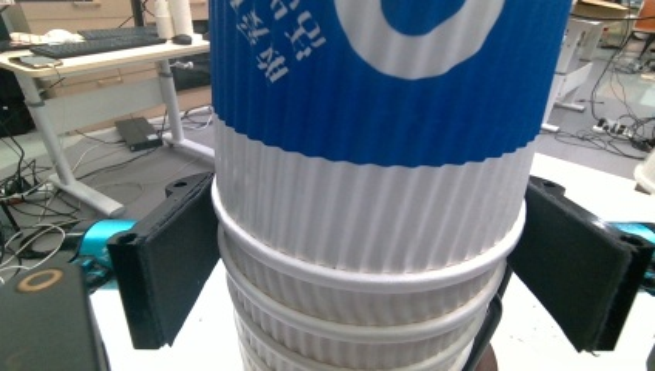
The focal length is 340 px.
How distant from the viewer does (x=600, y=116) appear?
8.685ft

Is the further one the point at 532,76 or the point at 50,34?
the point at 50,34

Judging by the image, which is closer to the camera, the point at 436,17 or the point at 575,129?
the point at 436,17

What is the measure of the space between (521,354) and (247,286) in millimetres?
286

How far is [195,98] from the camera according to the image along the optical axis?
8.369ft

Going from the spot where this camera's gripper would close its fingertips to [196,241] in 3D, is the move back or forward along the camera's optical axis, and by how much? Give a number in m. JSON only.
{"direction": "back", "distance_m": 0.031}

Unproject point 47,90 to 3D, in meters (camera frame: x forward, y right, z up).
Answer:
(1.353, -1.143, 0.386)

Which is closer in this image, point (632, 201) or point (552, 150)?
point (632, 201)

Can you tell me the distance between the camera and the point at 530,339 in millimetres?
277

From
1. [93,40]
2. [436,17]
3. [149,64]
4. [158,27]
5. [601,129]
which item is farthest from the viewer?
[601,129]

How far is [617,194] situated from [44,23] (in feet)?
8.214

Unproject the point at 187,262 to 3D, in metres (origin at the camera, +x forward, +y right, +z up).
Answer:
(0.079, -0.033, -0.018)

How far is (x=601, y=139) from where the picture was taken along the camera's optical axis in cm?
233.5

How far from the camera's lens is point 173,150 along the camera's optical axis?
1929 mm

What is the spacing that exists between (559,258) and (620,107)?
370.2 centimetres

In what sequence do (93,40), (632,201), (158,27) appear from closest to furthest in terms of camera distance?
(632,201)
(93,40)
(158,27)

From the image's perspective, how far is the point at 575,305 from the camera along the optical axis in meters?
0.073

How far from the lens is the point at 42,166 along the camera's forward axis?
1669 mm

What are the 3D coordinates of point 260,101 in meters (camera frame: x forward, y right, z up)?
(0.049, -0.010, 0.012)

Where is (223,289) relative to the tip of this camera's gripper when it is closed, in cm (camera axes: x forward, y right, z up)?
(19.6, -10.6, -8.9)

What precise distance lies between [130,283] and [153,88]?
1928 mm

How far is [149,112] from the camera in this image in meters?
2.262

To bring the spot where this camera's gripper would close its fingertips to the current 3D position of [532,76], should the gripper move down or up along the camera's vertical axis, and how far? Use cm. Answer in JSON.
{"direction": "up", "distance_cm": 2.2}

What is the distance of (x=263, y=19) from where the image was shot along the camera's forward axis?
0.144ft

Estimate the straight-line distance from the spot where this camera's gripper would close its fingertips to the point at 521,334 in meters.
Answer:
0.256

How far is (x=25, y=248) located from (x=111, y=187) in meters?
0.423

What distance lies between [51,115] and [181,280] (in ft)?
5.730
